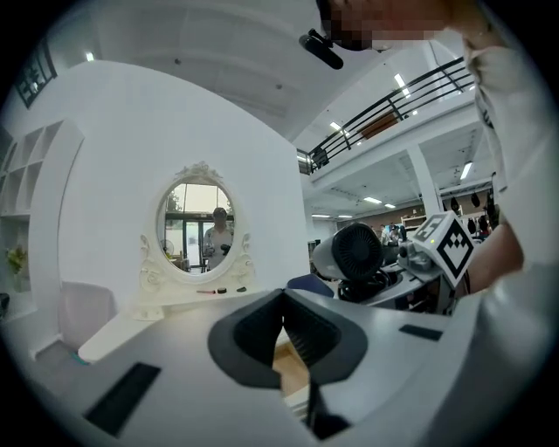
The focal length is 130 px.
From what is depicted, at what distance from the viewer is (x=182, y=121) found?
2.028 feet

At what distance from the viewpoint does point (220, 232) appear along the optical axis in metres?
0.747

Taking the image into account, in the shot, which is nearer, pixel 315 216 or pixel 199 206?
pixel 199 206

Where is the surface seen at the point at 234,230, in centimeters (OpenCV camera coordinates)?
(-27.2, 4.9, 75.6)

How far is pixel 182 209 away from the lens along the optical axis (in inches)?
25.82

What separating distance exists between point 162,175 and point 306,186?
3.075m

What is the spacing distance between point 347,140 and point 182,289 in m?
3.478

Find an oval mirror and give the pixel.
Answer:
(196, 218)

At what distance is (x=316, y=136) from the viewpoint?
341.4cm

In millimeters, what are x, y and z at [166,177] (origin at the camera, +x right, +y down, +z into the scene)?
(-629, -249, 574)

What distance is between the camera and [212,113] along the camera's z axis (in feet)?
2.439

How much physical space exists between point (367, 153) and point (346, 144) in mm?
707

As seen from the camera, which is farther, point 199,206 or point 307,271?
point 307,271

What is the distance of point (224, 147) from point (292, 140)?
3454 mm

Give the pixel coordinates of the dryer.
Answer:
[349, 254]

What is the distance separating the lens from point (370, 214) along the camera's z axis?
4662 mm

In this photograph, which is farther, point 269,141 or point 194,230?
point 269,141

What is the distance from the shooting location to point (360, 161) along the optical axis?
219.3 cm

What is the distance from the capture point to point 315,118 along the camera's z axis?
2884mm
